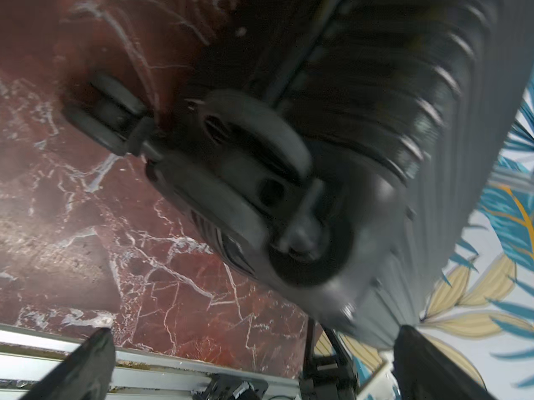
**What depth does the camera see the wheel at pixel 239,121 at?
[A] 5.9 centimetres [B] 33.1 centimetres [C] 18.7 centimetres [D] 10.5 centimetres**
[D]

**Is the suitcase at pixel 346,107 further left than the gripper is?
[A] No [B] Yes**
[A]

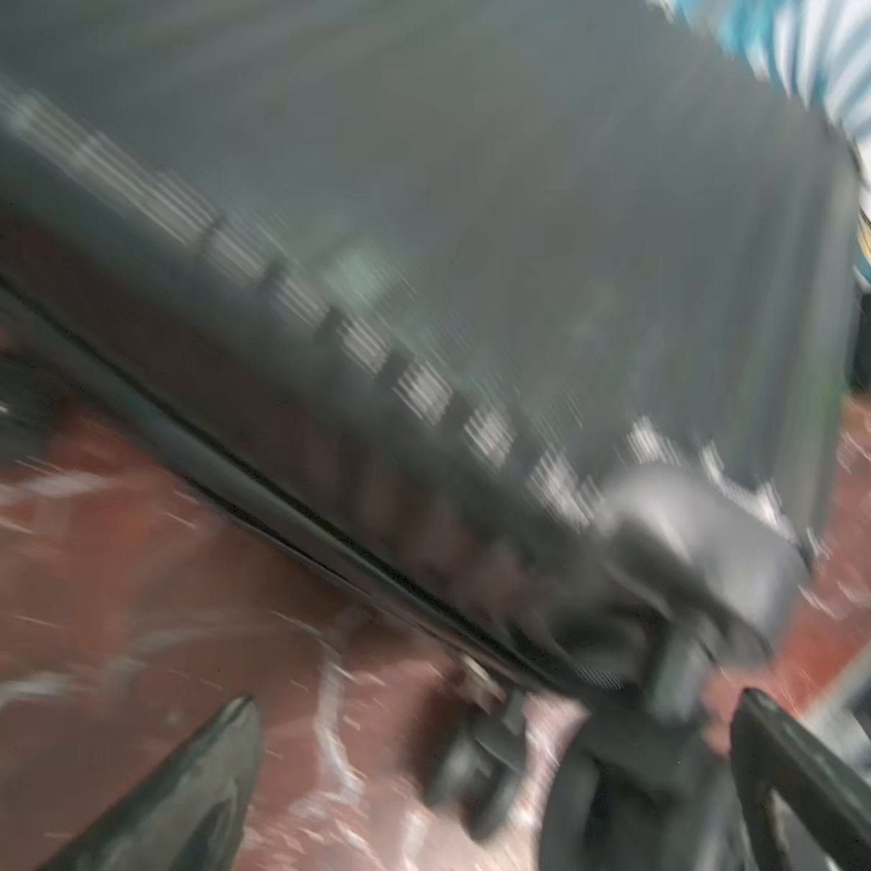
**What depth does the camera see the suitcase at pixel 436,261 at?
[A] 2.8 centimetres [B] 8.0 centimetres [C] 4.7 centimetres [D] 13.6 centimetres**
[D]

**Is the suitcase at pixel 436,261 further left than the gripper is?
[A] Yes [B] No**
[A]

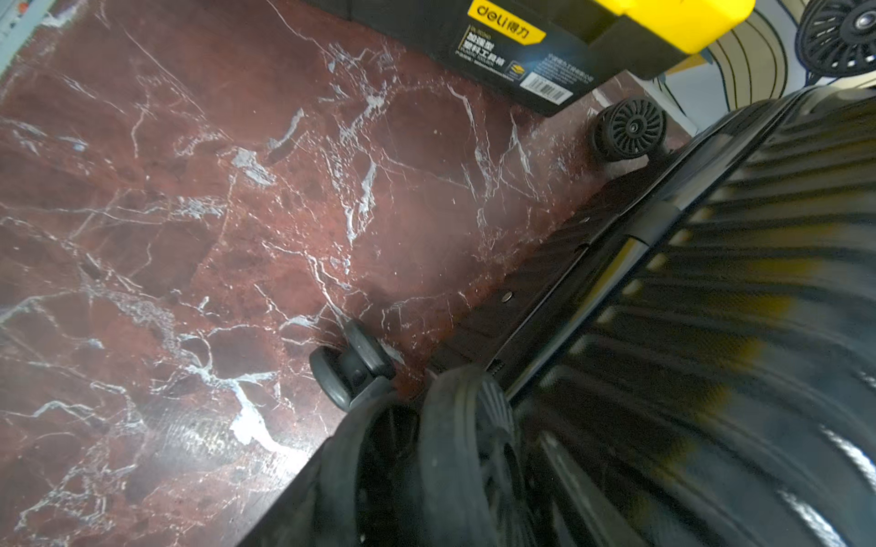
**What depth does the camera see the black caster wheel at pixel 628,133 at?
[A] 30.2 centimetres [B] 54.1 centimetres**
[A]

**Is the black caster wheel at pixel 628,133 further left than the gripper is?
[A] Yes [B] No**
[B]

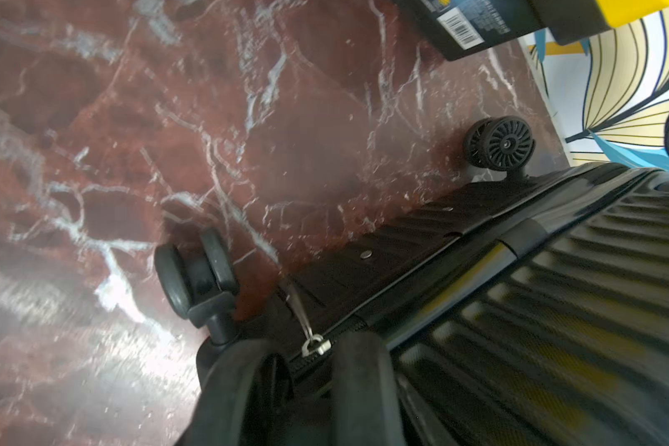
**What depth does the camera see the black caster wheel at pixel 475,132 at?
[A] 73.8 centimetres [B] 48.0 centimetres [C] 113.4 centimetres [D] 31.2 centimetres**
[D]

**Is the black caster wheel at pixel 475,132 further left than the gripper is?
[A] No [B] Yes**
[A]

